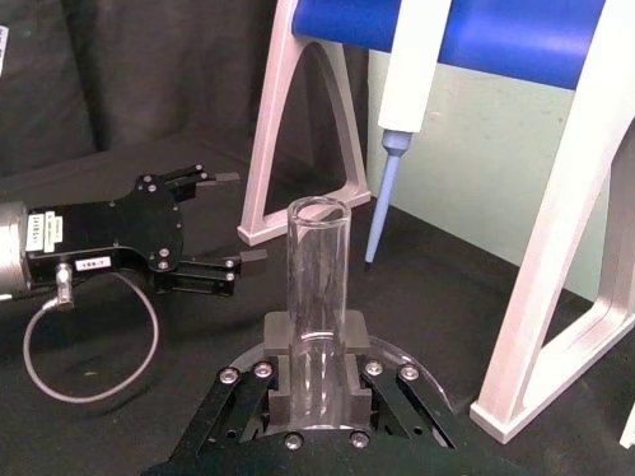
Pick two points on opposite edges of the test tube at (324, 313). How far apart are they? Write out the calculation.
Physical size: about 1.5 cm
Edges: (289, 313), (344, 313)
Apparent size = 344 - 289 = 55 px
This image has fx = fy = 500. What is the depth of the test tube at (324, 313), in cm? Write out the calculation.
Depth = focal length * physical size / apparent size = 500 * 1.5 / 55 = 13.6 cm
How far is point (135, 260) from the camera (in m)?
0.327
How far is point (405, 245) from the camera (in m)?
0.496
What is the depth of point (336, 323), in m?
0.141
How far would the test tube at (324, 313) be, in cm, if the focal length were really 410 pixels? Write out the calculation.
Depth = focal length * physical size / apparent size = 410 * 1.5 / 55 = 11.2 cm
